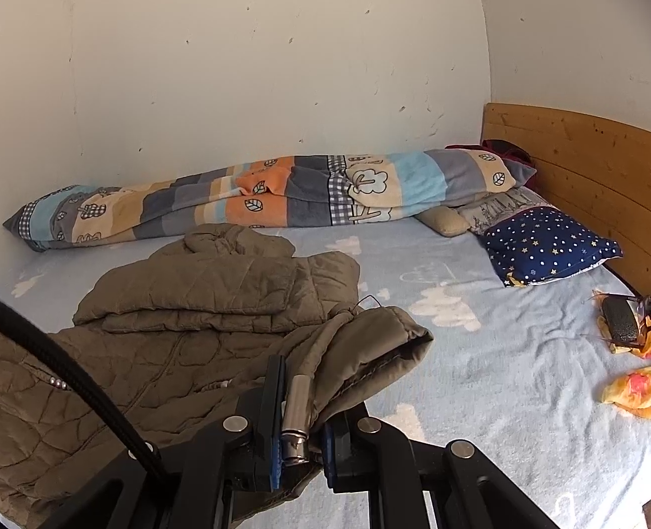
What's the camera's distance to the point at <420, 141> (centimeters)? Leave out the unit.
122.7

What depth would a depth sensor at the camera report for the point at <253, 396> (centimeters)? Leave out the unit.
9.0

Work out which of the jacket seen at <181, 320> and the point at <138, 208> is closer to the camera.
jacket seen at <181, 320>

